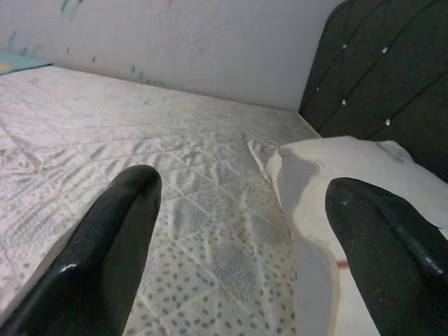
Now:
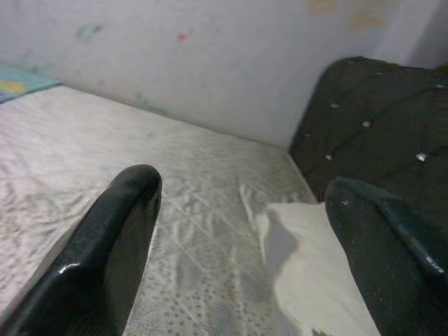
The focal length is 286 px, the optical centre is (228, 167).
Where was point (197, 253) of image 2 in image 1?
[200, 197]
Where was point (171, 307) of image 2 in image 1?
[168, 249]
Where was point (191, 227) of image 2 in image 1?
[192, 175]
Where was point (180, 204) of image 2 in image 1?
[179, 155]
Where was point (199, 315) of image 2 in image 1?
[202, 256]
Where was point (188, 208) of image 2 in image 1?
[189, 159]
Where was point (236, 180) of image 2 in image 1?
[242, 137]
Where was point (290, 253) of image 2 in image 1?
[308, 178]
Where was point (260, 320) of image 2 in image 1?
[280, 262]
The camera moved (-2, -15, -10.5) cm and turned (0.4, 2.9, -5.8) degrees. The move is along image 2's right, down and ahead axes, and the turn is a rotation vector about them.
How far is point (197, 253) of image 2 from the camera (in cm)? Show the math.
Match in image 1: (200, 197)
Lens distortion: small
With the camera's turn undone = (200, 197) rotated by (-0.4, -2.9, 5.8) degrees = (182, 195)
Parallax in y = 195 - 253 = -58 px
Pixels from centre = 195 - 167 = 28 px
Depth = (focal length * move down - pixels from centre * move ahead) / parallax = (286 * (-15) - 28 * (-10.5)) / (-58) = (-4290 - (-294)) / (-58) = -3996 / (-58) = 68.9 cm
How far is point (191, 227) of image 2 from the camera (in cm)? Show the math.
Match in image 1: (192, 175)
Lens distortion: small
With the camera's turn undone = (192, 175) rotated by (-0.4, -2.9, 5.8) degrees = (176, 173)
Parallax in y = 173 - 227 = -54 px
Pixels from centre = 173 - 167 = 6 px
Depth = (focal length * move down - pixels from centre * move ahead) / parallax = (286 * (-15) - 6 * (-10.5)) / (-54) = (-4290 - (-63)) / (-54) = -4227 / (-54) = 78.3 cm
